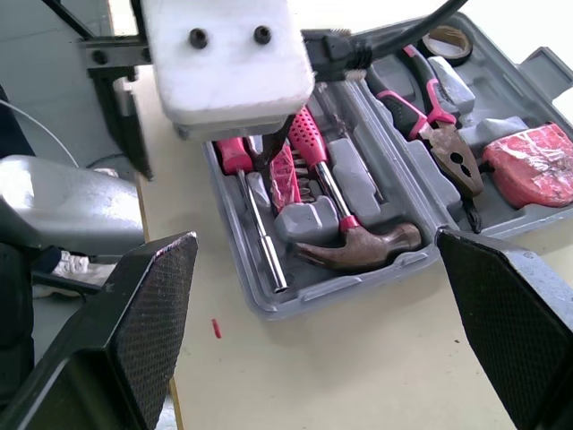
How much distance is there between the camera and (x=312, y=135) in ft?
0.80

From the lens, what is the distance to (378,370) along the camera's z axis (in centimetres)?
19.1

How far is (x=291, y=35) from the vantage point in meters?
0.11

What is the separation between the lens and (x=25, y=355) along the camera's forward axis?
0.28m

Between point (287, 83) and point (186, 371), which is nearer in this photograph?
point (287, 83)

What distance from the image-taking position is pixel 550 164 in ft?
0.73

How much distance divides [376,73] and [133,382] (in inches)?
10.74

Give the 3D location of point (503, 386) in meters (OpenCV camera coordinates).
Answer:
(0.045, 0.034, 0.072)

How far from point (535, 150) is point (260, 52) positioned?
0.691 feet

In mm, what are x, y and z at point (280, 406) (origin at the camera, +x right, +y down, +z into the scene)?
(-2, 99, 187)

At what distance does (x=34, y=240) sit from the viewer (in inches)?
12.67

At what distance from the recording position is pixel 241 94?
0.338 feet

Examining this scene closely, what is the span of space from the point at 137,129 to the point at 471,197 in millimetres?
200

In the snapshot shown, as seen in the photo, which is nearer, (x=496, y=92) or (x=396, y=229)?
(x=396, y=229)

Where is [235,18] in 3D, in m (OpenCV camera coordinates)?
(-0.015, -0.061, 0.107)

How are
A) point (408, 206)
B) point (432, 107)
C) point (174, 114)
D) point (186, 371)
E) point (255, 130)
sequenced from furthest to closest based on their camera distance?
point (432, 107), point (408, 206), point (186, 371), point (255, 130), point (174, 114)

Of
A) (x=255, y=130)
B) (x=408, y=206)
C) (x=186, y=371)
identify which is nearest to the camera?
(x=255, y=130)

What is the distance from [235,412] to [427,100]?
244 millimetres

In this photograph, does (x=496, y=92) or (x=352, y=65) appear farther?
(x=496, y=92)

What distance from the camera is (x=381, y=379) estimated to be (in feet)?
0.62

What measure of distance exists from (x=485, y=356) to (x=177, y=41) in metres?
0.12

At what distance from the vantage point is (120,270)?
0.07m

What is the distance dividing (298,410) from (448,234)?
138 mm
